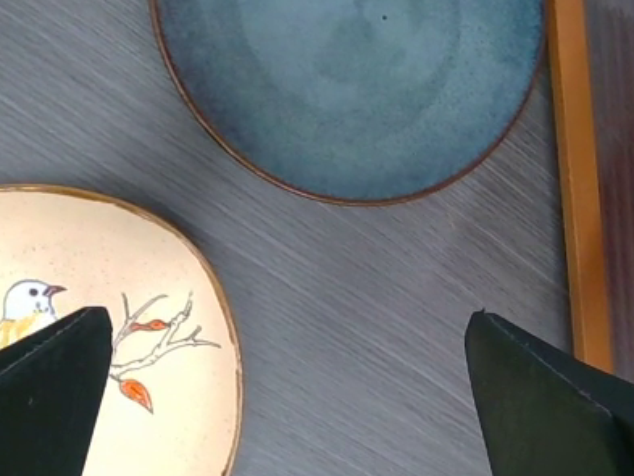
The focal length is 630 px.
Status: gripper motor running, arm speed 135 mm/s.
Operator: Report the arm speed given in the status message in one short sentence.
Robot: The arm speed is 135 mm/s.
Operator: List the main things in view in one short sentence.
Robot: There are two plates on a grey wood-grain surface, an orange-brown strip along the right, and two dark gripper fingers at the bottom.
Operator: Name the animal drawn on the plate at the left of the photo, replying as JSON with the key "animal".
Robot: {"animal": "bird"}
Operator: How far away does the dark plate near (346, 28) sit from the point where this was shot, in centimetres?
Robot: 33.5 cm.
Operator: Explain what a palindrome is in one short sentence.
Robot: A palindrome is a word or phrase that reads the same forwards and backwards.
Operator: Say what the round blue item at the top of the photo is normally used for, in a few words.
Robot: Serving or holding food
